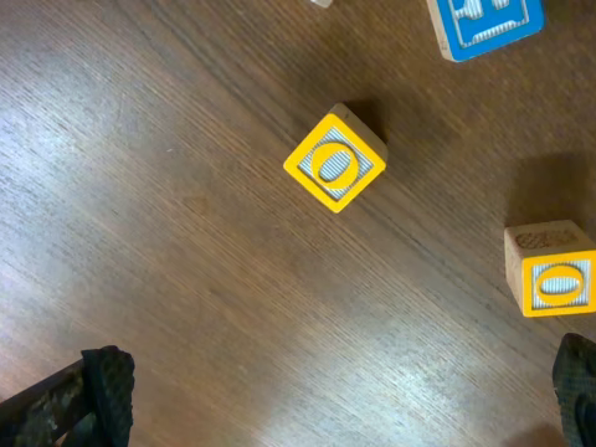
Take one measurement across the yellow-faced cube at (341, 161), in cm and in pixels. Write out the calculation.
Physical size ≈ 3.0 cm
Endpoints: (309, 133), (367, 184)
Size in the image = √((367 − 309)² + (184 − 133)²) = 77 px
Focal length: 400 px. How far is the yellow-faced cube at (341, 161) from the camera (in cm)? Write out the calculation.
Depth = focal length × physical size ÷ size in the image = 400 × 3.0 ÷ 77 = 15.6 cm
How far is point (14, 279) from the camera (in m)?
0.250
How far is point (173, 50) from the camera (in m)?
0.180
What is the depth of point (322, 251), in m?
0.211
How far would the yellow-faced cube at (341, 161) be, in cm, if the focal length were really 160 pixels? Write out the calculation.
Depth = focal length × physical size ÷ size in the image = 160 × 3.0 ÷ 77 = 6.2 cm
